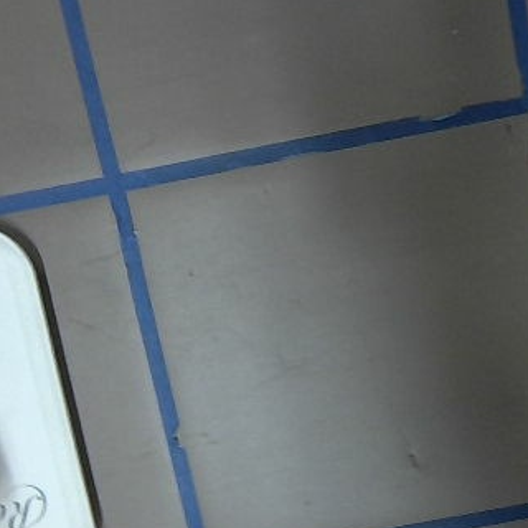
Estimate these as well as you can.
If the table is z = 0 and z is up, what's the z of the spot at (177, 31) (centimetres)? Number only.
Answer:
0.0
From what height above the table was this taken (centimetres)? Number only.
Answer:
43.7
